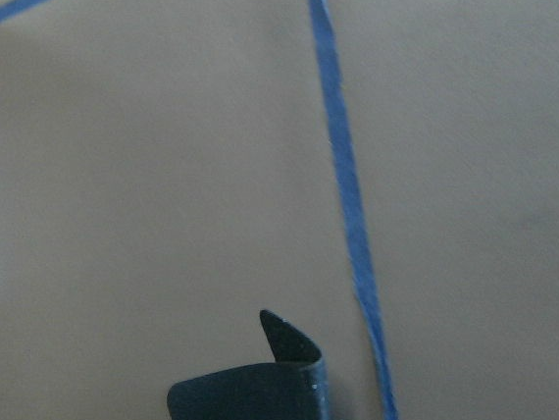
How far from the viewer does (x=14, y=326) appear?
281 mm

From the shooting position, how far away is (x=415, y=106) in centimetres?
19.4

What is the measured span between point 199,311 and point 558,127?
7.11 inches

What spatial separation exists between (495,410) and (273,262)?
0.11 metres

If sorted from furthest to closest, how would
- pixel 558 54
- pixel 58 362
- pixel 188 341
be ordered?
1. pixel 58 362
2. pixel 188 341
3. pixel 558 54

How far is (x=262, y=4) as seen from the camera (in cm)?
21.9

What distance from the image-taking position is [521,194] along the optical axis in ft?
0.59

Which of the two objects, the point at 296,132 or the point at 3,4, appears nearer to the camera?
the point at 296,132

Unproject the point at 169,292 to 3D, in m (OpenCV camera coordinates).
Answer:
(-0.058, 0.044, 0.239)

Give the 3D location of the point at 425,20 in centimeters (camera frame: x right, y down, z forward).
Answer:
(6.2, -8.1, 19.2)

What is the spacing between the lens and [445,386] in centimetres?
19.0

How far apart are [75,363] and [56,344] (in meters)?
0.02

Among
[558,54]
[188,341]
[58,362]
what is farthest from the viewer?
[58,362]

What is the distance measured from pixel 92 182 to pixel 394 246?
168 millimetres

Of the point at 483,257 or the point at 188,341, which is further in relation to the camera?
the point at 188,341

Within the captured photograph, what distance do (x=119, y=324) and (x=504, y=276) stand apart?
0.641 feet

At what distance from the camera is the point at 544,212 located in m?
0.18

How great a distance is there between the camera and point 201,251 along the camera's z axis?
23.2 centimetres

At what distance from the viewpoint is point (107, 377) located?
0.25m

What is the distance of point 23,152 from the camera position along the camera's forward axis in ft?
0.90

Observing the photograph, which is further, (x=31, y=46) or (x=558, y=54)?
(x=31, y=46)

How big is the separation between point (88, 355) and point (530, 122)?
25.2 centimetres

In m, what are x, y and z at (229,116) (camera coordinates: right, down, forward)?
(-0.025, -0.047, 0.225)
